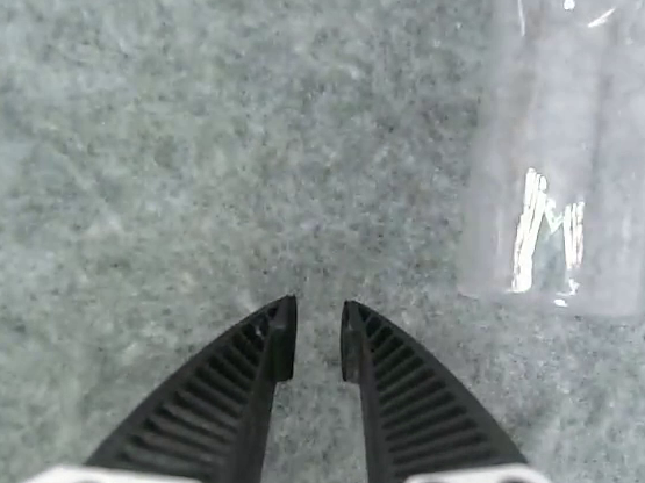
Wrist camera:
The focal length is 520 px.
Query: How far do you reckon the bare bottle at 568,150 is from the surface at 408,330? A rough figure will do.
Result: 7 cm.
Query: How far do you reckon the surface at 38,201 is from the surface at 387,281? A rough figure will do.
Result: 9 cm.
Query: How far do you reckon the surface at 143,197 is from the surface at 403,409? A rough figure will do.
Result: 8 cm.
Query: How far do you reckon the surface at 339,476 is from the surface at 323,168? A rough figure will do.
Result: 8 cm.
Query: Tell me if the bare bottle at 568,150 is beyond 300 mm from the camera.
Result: No.
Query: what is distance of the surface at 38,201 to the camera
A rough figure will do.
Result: 13 cm.
